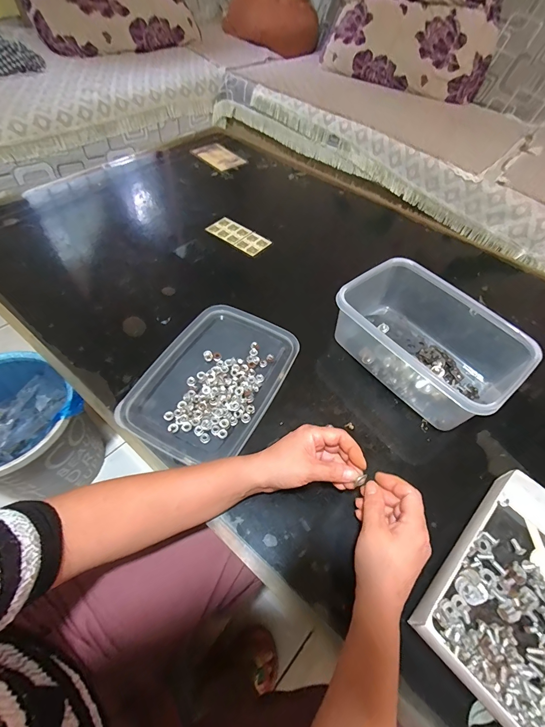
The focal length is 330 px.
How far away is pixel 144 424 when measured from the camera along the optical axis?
417 millimetres

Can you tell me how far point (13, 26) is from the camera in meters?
1.25

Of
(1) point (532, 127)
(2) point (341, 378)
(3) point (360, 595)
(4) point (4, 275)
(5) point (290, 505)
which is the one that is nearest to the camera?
(3) point (360, 595)

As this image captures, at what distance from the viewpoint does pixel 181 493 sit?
1.091ft

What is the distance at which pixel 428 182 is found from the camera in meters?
1.08

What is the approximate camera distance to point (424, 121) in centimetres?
126.4

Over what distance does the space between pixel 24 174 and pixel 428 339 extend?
4.036 ft

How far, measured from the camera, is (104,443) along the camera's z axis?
808 millimetres

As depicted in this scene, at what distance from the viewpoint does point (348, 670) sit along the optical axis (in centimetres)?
26.9

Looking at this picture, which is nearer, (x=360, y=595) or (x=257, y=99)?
(x=360, y=595)

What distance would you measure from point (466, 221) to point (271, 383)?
1.00m

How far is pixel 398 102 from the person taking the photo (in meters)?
1.30

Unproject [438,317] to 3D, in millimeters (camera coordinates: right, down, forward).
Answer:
(283, -79, 568)

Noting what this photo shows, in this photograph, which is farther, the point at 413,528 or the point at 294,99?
the point at 294,99

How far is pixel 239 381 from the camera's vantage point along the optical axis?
1.515ft

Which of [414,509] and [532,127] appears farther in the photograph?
[532,127]

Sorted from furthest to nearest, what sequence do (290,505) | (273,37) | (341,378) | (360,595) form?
(273,37) → (341,378) → (290,505) → (360,595)

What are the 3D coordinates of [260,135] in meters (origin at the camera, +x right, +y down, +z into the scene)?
(-0.050, -0.984, 1.431)

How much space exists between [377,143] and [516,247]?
56.5 cm

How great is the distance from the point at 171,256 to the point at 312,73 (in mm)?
1338

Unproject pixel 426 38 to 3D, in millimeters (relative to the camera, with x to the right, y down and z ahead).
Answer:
(585, -1234, 1260)

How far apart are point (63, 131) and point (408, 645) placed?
4.740 ft

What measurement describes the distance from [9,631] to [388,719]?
0.35 meters
